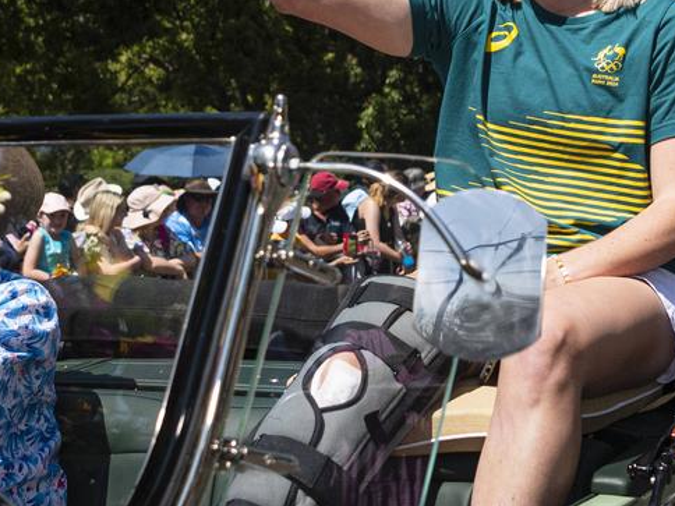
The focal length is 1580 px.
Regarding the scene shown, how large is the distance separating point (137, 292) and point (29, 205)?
1.13 ft

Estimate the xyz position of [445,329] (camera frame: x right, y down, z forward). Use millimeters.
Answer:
(116, 82, 1695)

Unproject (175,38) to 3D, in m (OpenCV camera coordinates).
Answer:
(-2.44, -3.22, 23.54)

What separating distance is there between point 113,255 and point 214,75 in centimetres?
2266

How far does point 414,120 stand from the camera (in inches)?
1180

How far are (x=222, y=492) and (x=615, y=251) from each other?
1.17 m

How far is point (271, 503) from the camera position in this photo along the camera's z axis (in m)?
2.13

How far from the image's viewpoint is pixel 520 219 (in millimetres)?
1745

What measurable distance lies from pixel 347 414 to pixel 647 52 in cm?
99

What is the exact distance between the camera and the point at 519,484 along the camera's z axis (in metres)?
2.40

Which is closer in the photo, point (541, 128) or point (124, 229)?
point (124, 229)

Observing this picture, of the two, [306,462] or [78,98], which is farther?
[78,98]

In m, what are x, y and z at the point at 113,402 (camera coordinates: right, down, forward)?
(-0.39, 0.26, 2.74)

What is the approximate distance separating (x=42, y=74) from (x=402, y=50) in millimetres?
18343

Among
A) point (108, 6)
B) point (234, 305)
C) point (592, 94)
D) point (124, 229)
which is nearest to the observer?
point (234, 305)

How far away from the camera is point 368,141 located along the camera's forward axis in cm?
3028

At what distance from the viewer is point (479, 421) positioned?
262 cm

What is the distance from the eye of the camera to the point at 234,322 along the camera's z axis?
156cm

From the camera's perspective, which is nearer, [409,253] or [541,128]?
[409,253]

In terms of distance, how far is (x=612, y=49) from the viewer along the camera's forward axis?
113 inches

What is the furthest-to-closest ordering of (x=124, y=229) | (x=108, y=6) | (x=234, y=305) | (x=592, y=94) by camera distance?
(x=108, y=6), (x=592, y=94), (x=124, y=229), (x=234, y=305)

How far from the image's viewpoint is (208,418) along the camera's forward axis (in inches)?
60.7

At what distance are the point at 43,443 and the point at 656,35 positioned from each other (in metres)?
1.32
